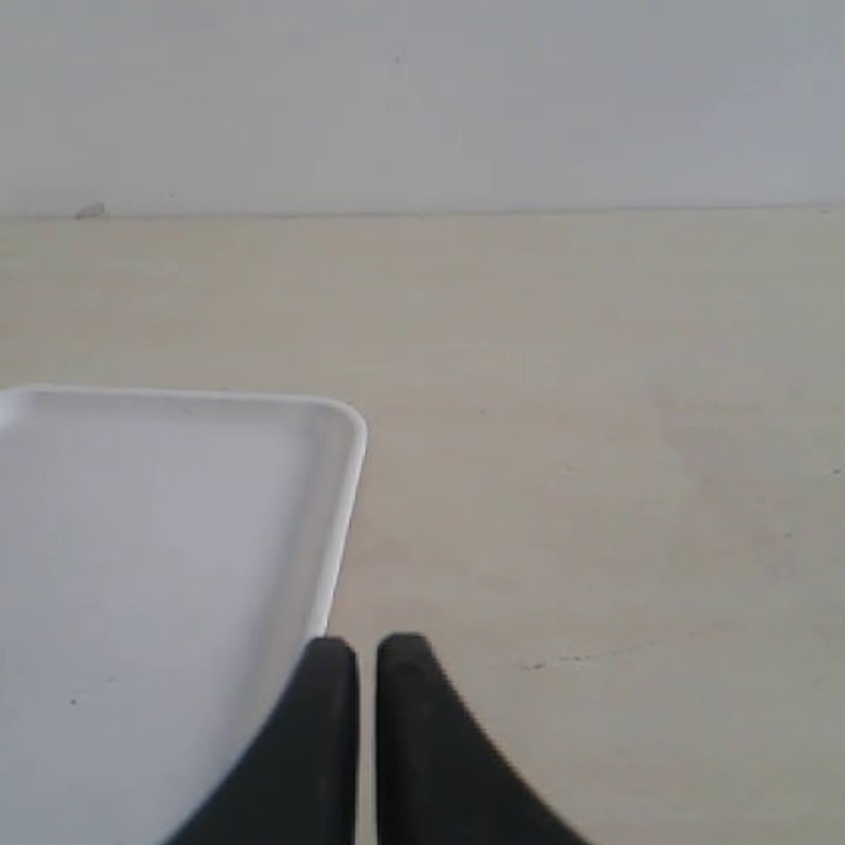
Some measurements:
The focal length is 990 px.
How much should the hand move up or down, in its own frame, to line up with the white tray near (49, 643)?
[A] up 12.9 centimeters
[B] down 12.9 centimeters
B
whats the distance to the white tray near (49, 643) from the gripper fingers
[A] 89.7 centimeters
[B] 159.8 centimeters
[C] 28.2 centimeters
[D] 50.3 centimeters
C
